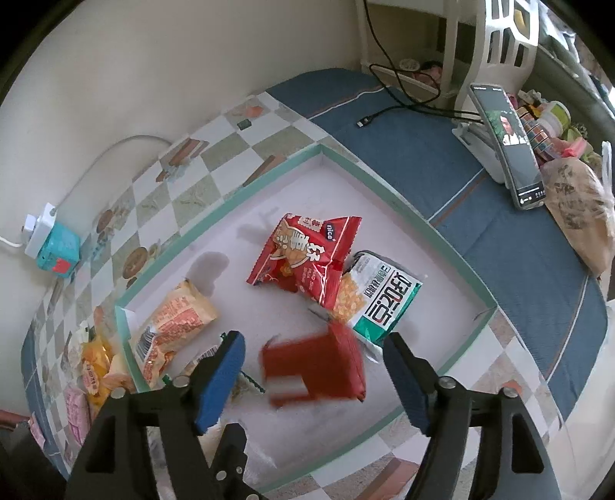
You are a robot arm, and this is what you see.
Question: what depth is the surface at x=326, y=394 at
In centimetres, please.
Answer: 14.0 centimetres

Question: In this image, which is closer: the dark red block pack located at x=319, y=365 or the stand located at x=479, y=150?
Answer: The dark red block pack

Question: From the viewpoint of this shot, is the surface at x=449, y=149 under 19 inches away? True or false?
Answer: True

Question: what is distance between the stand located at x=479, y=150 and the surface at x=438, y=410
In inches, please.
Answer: 12.9 inches

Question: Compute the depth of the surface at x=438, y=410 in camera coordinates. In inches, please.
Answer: 2.2 inches

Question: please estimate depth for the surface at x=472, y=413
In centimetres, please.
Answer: 5.3 centimetres

